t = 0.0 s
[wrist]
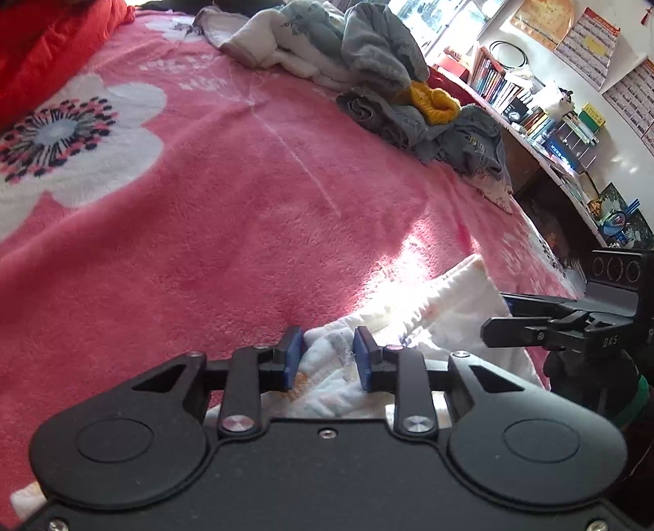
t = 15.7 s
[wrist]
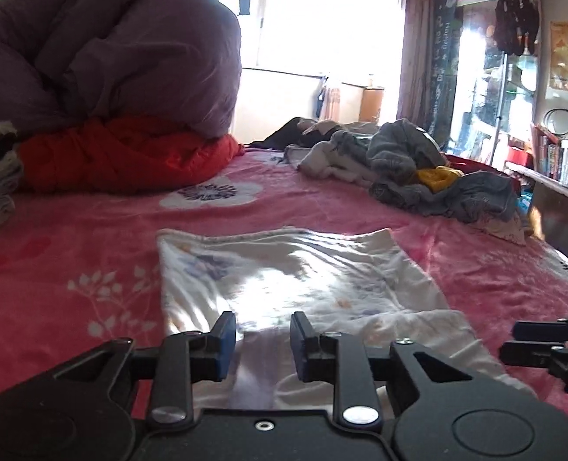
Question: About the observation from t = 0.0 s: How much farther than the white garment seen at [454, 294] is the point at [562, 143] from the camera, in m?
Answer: 0.932

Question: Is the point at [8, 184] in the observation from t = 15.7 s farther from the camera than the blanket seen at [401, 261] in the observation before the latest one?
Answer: Yes.

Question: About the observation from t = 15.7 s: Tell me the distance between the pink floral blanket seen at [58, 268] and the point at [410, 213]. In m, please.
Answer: 0.632

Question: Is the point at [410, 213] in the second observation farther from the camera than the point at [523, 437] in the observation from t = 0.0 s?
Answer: Yes.

